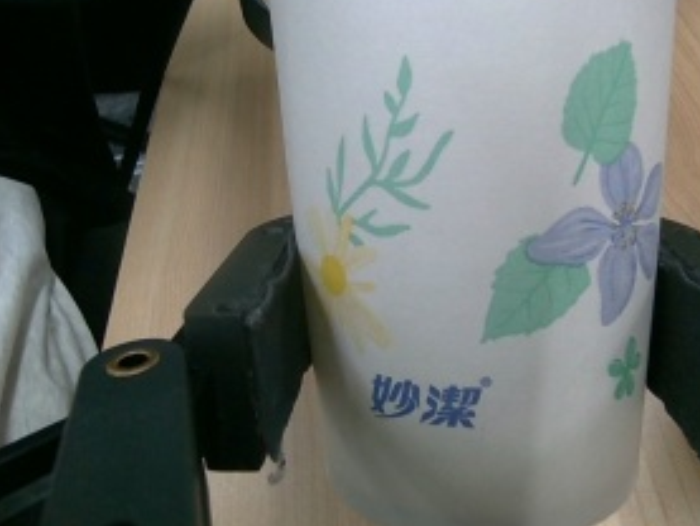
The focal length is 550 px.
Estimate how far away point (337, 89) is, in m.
0.07
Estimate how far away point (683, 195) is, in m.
0.26
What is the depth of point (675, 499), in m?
0.18
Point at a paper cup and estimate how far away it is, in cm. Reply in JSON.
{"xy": [473, 36], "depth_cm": 6.2}
